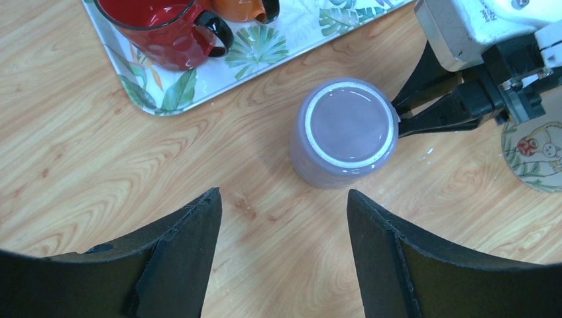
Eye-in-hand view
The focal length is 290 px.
> To the gripper's fingertips, which is closer: the leaf-print tray at <166, 92> or the red mug at <170, 28>?
the red mug
> Hey, the gripper's getting a bit close to the handle at <207, 19> — which way should it scoot sideways to line up?
left
> Would you say the orange mug at <248, 13> is to the left of my fingertips?
yep
> Relative to the leaf-print tray at <166, 92>, is the handle at <207, 19> up or down in the image?
up
> Direction in the image for moving the leaf-print tray at <166, 92> to the orange mug at <248, 13>? Answer up or down.
up
